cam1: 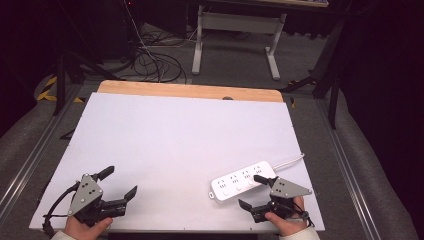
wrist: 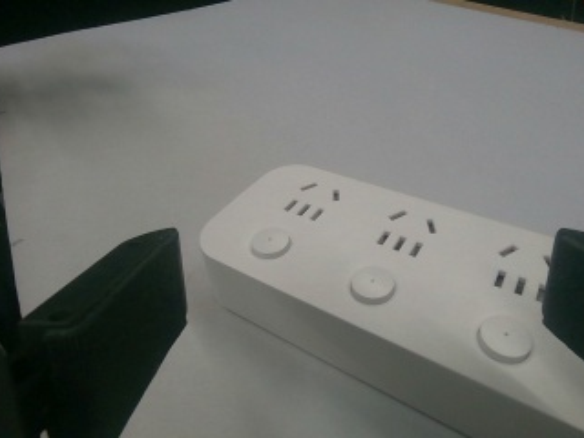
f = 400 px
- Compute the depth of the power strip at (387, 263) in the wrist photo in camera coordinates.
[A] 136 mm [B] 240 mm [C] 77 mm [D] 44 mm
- [A] 136 mm
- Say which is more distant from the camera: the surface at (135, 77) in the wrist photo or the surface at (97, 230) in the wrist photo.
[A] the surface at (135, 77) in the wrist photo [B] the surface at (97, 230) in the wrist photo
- [A] the surface at (135, 77) in the wrist photo
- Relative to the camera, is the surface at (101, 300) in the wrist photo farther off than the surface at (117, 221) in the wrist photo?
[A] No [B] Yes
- [A] No
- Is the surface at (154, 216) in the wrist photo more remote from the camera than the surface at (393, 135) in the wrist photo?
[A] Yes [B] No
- [B] No
